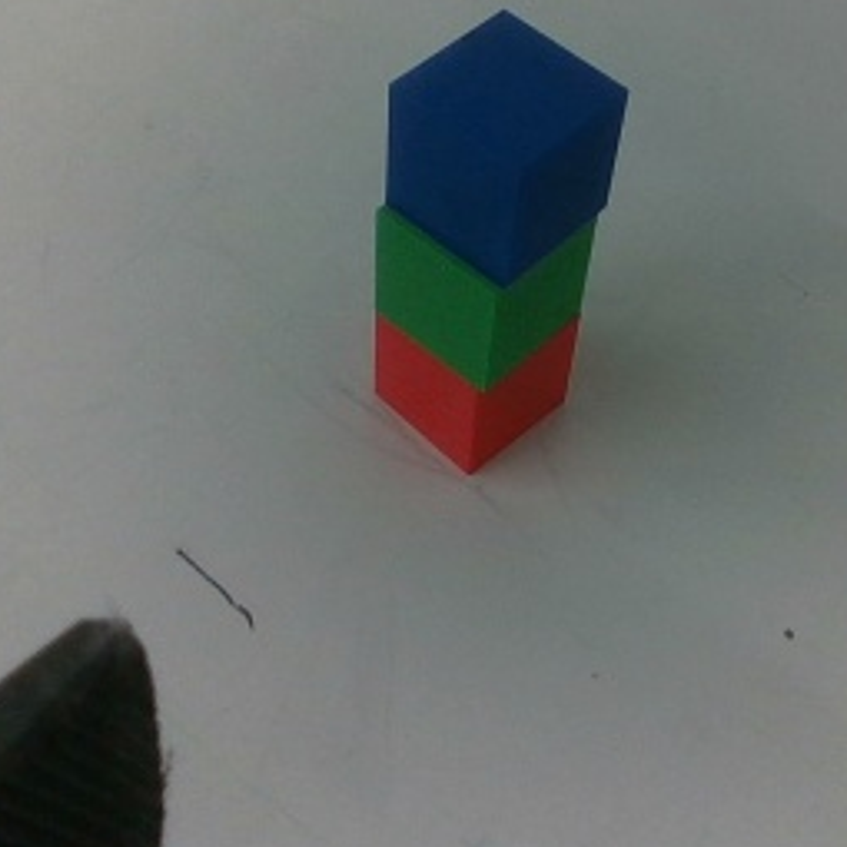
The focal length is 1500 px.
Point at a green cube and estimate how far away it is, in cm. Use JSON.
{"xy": [476, 320], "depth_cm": 46.5}
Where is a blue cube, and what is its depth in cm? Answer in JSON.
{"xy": [506, 111], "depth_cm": 41.6}
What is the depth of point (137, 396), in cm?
53.0
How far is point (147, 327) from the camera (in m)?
0.548
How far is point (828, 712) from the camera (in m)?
0.486
